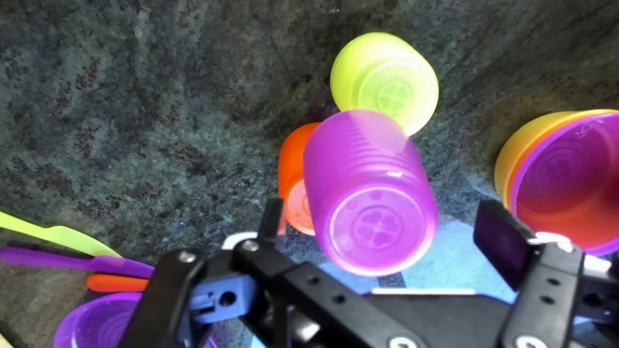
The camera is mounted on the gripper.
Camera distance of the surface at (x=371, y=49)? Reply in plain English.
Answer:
From the look of it, the surface at (x=371, y=49) is 240 mm from the camera.
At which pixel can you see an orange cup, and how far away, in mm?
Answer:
(x=292, y=159), 269 mm
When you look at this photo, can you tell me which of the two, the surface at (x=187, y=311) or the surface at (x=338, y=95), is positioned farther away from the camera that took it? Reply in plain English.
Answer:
Out of the surface at (x=187, y=311) and the surface at (x=338, y=95), the one further from the camera is the surface at (x=338, y=95).
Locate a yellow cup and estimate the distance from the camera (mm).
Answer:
(x=387, y=81), 219 mm
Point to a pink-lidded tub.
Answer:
The camera can't see the pink-lidded tub from here.
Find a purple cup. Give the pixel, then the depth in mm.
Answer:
(x=370, y=168), 159 mm
